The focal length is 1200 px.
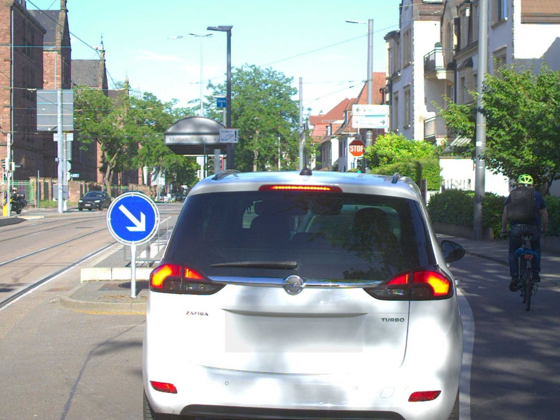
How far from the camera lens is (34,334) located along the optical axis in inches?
493

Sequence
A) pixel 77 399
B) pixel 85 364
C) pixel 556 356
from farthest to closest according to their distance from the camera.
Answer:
pixel 556 356 → pixel 85 364 → pixel 77 399

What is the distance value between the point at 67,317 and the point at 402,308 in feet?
28.5

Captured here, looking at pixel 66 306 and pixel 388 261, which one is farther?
pixel 66 306

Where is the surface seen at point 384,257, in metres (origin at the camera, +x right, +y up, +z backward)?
(0.55, -0.25, -6.30)

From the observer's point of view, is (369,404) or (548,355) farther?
(548,355)

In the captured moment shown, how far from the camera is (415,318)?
6229 mm

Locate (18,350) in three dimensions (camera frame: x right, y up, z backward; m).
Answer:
(-2.46, -1.31, -11.30)

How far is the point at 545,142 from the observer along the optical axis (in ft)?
113

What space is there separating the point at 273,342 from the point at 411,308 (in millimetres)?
741

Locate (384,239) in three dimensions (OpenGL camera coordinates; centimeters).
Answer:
(55, -16, -632)

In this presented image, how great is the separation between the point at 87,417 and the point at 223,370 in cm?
204

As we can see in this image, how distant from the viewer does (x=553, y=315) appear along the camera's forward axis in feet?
49.8

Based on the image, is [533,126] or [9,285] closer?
[9,285]

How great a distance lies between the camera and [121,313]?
14679 millimetres

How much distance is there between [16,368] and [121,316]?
4.50 metres

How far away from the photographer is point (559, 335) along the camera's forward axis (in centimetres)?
1317

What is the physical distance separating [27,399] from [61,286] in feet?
33.0

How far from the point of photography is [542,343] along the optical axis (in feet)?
40.9

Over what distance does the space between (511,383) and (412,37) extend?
62.5 meters

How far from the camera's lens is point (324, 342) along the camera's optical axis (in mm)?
6241

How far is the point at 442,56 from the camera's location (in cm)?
6473

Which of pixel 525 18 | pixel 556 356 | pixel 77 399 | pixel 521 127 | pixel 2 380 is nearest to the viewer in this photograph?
pixel 77 399
